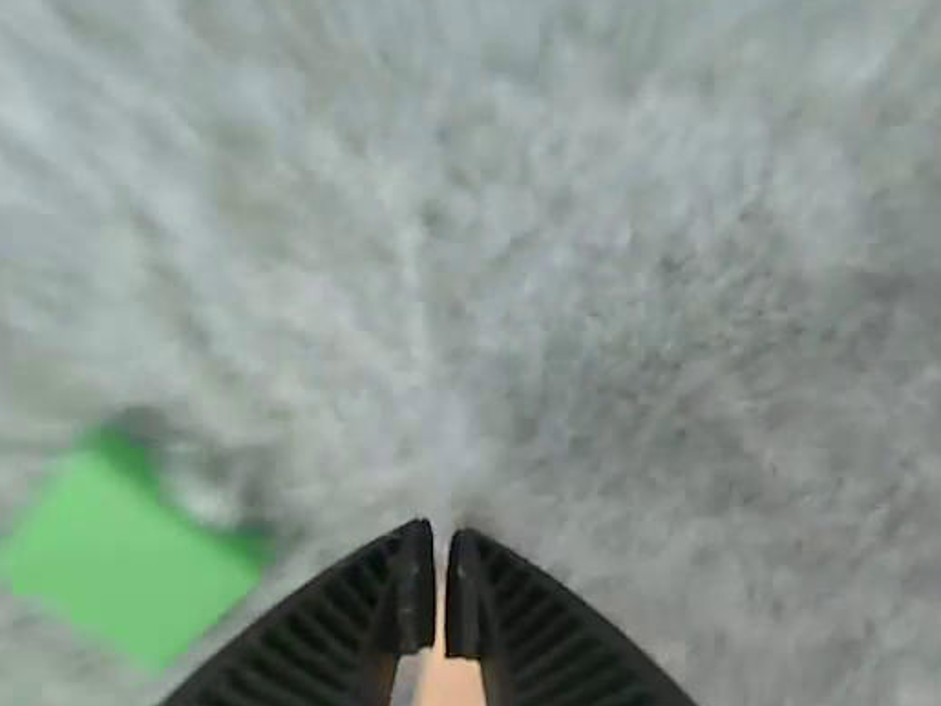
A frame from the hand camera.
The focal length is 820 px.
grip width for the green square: 3.6 cm
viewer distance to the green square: 13.9 cm
